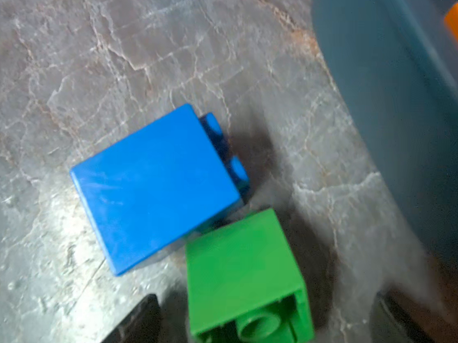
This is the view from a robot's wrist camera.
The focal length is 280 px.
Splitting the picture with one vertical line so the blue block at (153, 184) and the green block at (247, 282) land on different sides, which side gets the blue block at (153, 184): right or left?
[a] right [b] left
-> b
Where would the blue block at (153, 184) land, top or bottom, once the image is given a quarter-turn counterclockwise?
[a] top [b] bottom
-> b
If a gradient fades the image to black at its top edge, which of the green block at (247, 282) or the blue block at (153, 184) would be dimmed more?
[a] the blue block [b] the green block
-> a
